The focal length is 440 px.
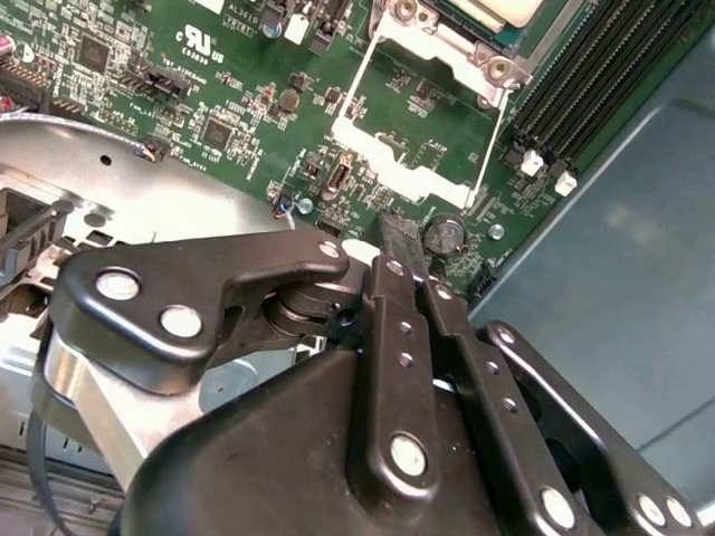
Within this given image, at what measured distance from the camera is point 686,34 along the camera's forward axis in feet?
0.598

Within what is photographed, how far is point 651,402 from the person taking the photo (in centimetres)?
14.1

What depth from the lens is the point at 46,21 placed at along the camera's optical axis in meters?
0.180

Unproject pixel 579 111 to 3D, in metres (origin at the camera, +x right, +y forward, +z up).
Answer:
(0.100, 0.196, 0.069)

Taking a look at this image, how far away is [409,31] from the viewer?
17.4 centimetres

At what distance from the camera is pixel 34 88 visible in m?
0.191

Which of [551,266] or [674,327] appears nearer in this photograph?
[674,327]

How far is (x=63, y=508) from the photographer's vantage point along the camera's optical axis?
0.687 feet

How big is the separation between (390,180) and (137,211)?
15.7 cm

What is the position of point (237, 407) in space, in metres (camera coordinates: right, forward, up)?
(-0.018, 0.066, -0.021)

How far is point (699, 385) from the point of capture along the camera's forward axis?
0.427 feet

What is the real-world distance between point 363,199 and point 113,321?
0.170 m

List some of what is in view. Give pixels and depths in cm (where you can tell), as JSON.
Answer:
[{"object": "round coin battery", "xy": [447, 232], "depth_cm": 22.8}, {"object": "thin wire lever", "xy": [494, 139]}, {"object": "cpu cover", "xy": [391, 158]}]

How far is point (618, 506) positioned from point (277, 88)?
18.8cm

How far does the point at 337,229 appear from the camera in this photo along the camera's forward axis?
229 mm

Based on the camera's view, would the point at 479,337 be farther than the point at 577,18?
No

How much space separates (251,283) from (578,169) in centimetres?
17.6
